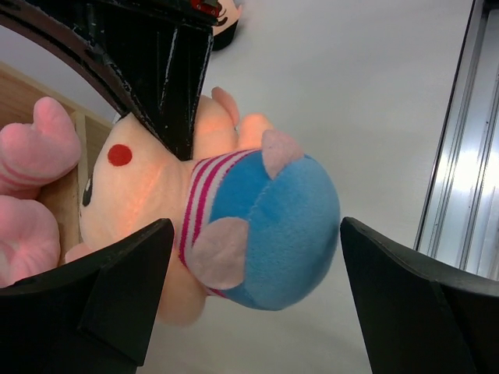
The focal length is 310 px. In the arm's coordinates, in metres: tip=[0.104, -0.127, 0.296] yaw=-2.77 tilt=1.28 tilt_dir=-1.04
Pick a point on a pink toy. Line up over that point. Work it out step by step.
Pink toy: at (40, 151)
Where the gripper would land: (255, 226)
Error right in the picture: about -0.260 m
Error up in the picture: about 0.112 m
Picture right, in the arm's axes = (cos(yaw), sin(yaw)) = (cos(-2.77), sin(-2.77)) = (-0.932, -0.363)
Picture up, in the arm's axes = (-sin(yaw), cos(yaw)) = (0.363, -0.932)
Move = error right * picture right + error up * picture up = -0.260 * (-0.932, -0.363) + 0.112 * (0.363, -0.932) = (0.283, -0.010) m
Goal = tip + move = (0.104, -0.127) + (0.283, -0.010) = (0.387, -0.137) m
Distance to move = sqrt(0.283^2 + (-0.010)^2) = 0.283 m
Lined up already (within 0.02 m)? 0.283 >= 0.02, so no
